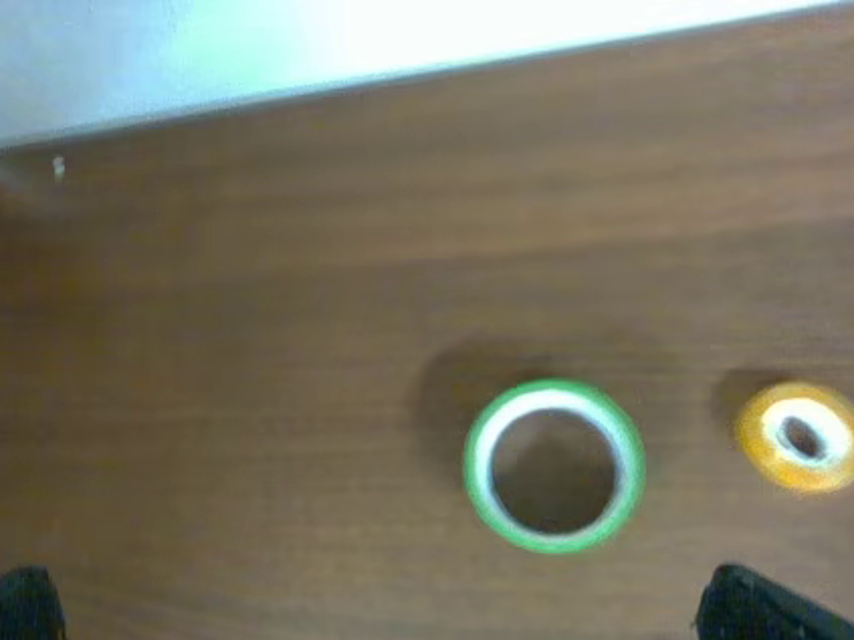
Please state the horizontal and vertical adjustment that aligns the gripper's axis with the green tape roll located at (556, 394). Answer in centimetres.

9.1 cm to the right, then 9.8 cm down

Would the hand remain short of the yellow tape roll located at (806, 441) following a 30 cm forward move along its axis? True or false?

false

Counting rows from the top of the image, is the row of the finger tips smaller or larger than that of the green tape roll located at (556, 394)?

larger

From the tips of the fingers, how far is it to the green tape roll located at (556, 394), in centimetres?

27.6 cm

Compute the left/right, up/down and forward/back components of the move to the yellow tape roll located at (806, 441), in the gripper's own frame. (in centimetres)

22.9 cm to the right, then 12.2 cm down, then 23.1 cm forward

